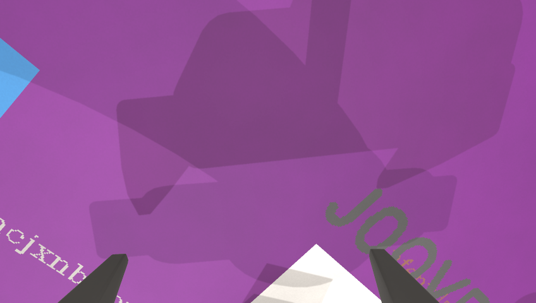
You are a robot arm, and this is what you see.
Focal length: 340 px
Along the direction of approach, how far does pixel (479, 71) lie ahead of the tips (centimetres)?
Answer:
5.0 centimetres
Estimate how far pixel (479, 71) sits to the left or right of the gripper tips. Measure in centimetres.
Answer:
10.8 centimetres right
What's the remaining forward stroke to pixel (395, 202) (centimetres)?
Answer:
3.1 centimetres
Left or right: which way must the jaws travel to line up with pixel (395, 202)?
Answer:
Right
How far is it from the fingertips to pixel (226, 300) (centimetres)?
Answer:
5.0 centimetres
